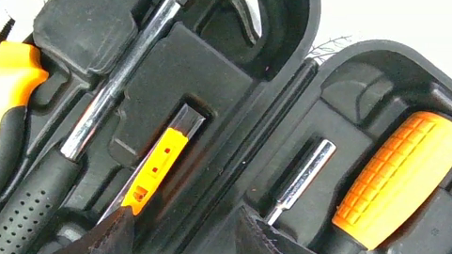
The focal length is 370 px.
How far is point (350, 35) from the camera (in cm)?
17.1
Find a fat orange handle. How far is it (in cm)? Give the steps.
Position in the image: (412, 164)
Edge pixels: (352, 237), (446, 119)
Size in the image = √((446 - 352)² + (237 - 119)²) = 151 px
Physical size ≈ 6.1 cm
Distance from the camera = focal length · physical size / size in the image = 370 · 6.1 / 151 = 14.9 cm
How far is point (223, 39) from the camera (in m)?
0.15
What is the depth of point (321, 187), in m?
0.16
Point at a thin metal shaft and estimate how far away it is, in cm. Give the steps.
Position in the image: (107, 98)
Edge pixels: (66, 156), (174, 0)
Size in the image = √((174 - 66)² + (156 - 0)²) = 190 px
Physical size ≈ 7.6 cm
Distance from the camera = focal length · physical size / size in the image = 370 · 7.6 / 190 = 14.8 cm
